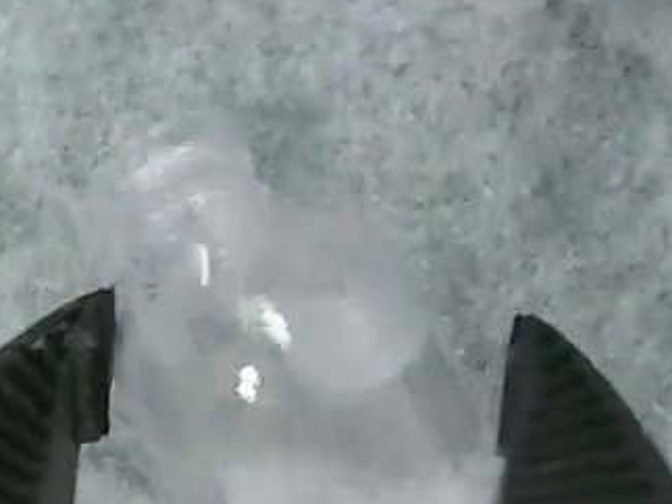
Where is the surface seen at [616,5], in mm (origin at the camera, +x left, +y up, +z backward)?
(-42, 37, -145)

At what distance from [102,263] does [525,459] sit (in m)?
0.066

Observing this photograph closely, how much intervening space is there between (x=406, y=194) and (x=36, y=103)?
57mm

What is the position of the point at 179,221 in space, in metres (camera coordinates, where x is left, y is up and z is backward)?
(0.023, 0.004, -0.138)

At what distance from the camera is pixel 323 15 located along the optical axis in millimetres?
134

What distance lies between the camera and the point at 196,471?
5.85 inches

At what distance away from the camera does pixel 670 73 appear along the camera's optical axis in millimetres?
150

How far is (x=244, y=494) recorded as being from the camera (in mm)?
151

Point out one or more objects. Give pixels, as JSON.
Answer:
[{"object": "clear uncapped bottle", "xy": [267, 388]}]

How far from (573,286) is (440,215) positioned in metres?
0.026

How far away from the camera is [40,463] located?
103mm

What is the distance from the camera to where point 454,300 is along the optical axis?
0.153m

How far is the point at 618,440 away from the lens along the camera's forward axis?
0.356 feet

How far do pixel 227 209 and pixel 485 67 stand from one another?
44 millimetres

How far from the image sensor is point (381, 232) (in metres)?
0.146
